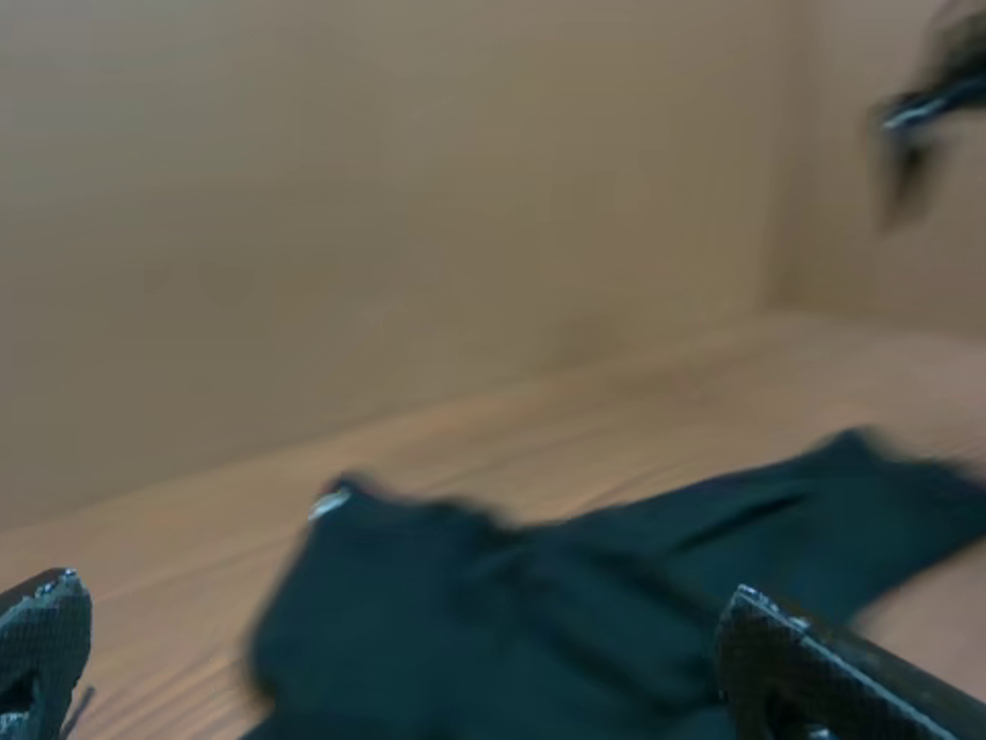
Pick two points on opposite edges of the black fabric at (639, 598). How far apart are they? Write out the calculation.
Physical span ≈ 40.9 cm
Opposite edges: (256, 636), (914, 572)
Span in the image = sqrt((914 - 256)^2 + (636 - 572)^2) = 661 px
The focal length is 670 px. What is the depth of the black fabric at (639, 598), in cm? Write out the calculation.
Depth = focal length * physical span / span in the image = 670 * 40.9 / 661 = 41.5 cm
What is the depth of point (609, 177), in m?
0.786
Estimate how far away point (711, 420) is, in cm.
64.6
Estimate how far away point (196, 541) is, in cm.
51.3
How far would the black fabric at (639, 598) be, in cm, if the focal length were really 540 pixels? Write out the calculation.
Depth = focal length * physical span / span in the image = 540 * 40.9 / 661 = 33.4 cm
